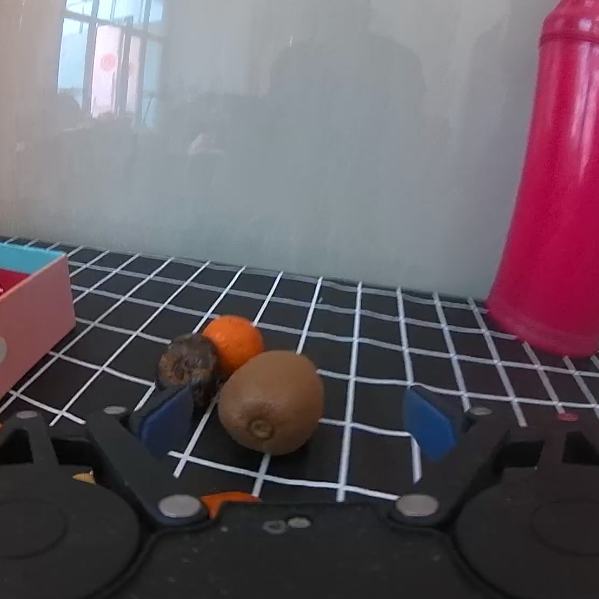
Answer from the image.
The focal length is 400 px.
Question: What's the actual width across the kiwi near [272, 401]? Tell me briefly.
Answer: Roughly 5 centimeters.

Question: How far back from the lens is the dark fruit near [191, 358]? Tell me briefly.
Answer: Approximately 21 centimeters.

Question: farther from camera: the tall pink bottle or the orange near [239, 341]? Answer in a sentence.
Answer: The tall pink bottle lies farther out.

